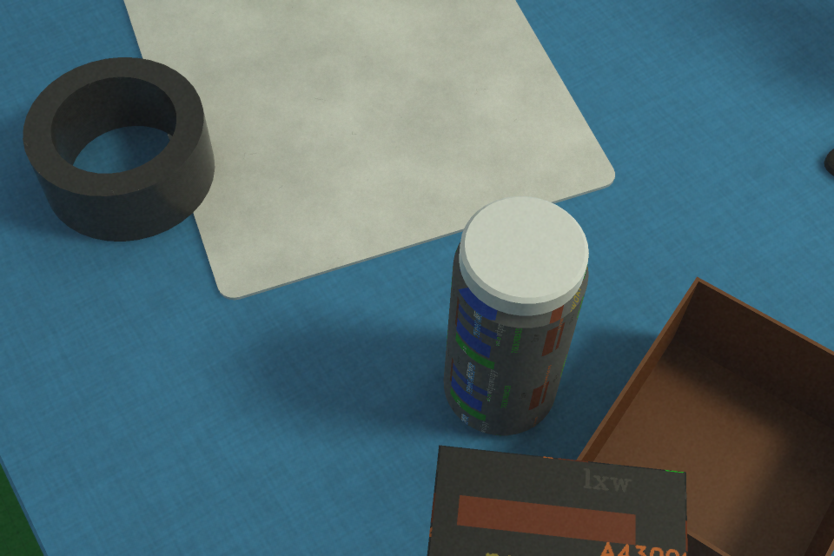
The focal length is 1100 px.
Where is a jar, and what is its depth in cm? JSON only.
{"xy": [512, 313], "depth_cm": 50.6}
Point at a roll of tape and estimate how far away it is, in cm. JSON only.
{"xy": [102, 111], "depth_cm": 71.4}
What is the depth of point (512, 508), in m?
0.412
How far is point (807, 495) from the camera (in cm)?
60.5
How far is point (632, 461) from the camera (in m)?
0.613
